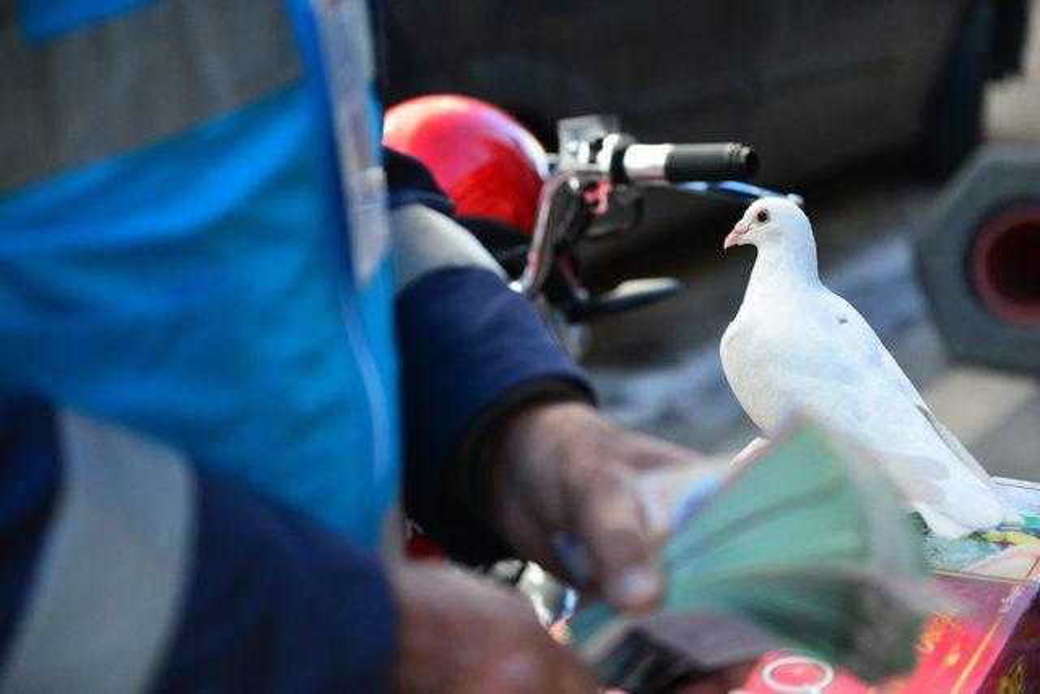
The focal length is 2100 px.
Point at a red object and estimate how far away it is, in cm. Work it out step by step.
Position in the image: (473, 155)
Edges: (398, 104), (537, 199)
Span in the image = sqrt((537 - 398)^2 + (199 - 104)^2) = 168 px
True span: about 17.9 cm
Distance = focal length * true span / span in the image = 2100 * 17.9 / 168 = 223.8 cm
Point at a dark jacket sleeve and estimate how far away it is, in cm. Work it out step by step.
Position in the image: (465, 379)
Edges: (413, 158), (475, 561)
Span in the image = sqrt((475 - 413)^2 + (561 - 158)^2) = 408 px
True span: about 28.0 cm
Distance = focal length * true span / span in the image = 2100 * 28.0 / 408 = 144.1 cm
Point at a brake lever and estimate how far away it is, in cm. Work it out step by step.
Position in the image: (735, 190)
Edges: (670, 186), (803, 199)
Span in the image = sqrt((803 - 670)^2 + (199 - 186)^2) = 134 px
True span: about 11.2 cm
Distance = focal length * true span / span in the image = 2100 * 11.2 / 134 = 175.5 cm
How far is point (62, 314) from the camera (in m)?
1.213
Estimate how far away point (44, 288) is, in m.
1.205
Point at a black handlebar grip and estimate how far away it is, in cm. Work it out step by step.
Position in the image: (684, 163)
Edges: (611, 166), (758, 161)
Span in the image = sqrt((758 - 611)^2 + (166 - 161)^2) = 147 px
True span: about 12.5 cm
Distance = focal length * true span / span in the image = 2100 * 12.5 / 147 = 178.6 cm
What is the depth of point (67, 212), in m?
1.218
